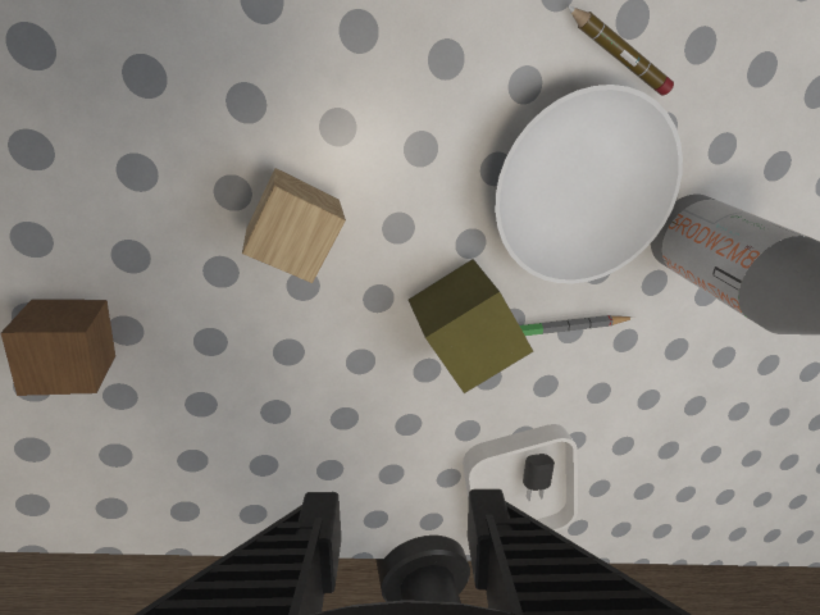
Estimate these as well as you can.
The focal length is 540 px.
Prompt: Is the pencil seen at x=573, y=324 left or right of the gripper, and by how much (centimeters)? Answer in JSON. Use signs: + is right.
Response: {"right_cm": 13.8}

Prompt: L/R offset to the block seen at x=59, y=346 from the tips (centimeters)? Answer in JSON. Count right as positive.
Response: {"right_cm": -20.2}

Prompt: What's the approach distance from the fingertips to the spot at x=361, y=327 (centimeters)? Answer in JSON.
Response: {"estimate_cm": 27.8}

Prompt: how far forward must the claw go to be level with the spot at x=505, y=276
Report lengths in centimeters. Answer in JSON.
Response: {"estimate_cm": 29.4}

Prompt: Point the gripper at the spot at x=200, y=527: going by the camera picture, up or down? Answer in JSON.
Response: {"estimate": "down"}

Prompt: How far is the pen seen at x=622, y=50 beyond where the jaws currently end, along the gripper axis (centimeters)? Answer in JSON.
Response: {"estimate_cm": 27.5}

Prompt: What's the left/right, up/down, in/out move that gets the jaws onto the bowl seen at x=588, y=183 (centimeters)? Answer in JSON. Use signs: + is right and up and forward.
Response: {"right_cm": 13.4, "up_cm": 3.5, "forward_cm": 29.2}

